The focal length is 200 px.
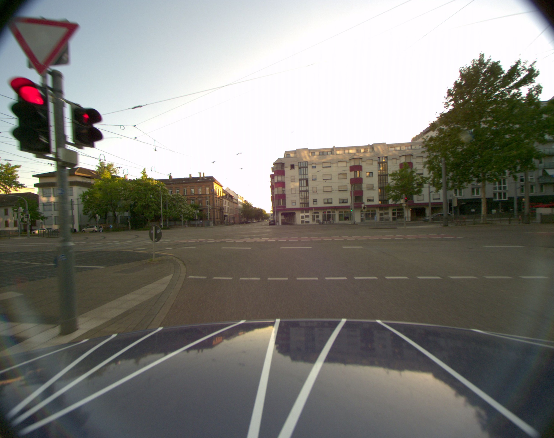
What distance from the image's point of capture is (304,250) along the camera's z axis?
31.6ft

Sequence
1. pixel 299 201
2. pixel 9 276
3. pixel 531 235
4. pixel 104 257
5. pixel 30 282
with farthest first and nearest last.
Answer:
pixel 299 201 > pixel 531 235 > pixel 104 257 > pixel 9 276 > pixel 30 282

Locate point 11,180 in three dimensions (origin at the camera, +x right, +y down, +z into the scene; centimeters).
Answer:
(-4033, -589, 3003)

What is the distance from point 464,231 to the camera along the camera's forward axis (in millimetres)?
14621

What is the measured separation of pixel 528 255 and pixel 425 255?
3611mm

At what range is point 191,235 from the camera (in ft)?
69.9

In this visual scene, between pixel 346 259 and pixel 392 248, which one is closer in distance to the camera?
pixel 346 259

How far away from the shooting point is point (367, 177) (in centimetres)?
4356

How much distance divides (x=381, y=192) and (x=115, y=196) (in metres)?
60.0

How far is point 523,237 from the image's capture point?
11.1m

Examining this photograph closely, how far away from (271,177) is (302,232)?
32.4 metres

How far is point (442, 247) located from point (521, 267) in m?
3.92

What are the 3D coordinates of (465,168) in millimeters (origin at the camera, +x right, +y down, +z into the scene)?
(18352, -4850, 18947)

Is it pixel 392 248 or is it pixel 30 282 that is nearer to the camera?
pixel 30 282

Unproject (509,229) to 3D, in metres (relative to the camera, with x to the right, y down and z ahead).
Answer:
(18.01, 0.84, 15.00)

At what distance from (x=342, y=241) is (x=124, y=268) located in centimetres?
1081

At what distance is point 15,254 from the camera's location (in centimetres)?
1109

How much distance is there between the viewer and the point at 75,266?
7382mm

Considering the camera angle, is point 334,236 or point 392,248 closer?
point 392,248

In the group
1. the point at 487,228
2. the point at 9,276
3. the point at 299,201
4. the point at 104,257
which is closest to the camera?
the point at 9,276

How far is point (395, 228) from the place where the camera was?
837 inches

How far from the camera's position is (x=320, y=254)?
8400mm

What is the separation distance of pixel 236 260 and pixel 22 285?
5646 millimetres
